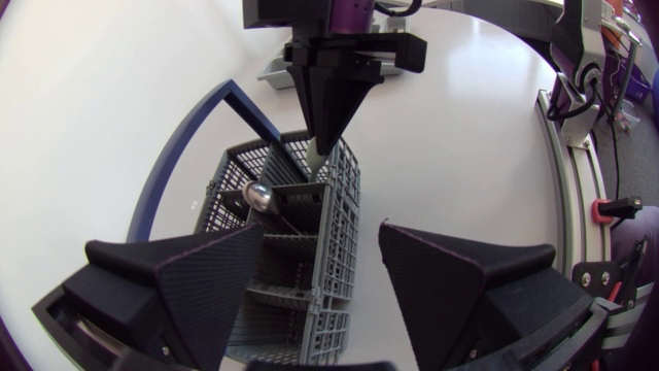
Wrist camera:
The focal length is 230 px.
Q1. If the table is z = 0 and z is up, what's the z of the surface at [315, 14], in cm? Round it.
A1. 23

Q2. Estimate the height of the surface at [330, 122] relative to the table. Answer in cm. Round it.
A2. 16

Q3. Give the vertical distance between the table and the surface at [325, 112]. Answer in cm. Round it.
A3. 17

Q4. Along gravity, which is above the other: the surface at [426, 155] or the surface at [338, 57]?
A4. surface at [338, 57]

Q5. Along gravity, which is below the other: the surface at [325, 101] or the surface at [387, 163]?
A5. surface at [387, 163]

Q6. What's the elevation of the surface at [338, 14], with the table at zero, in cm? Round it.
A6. 23

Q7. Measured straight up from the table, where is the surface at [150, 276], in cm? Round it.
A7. 25

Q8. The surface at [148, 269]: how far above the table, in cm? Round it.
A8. 25

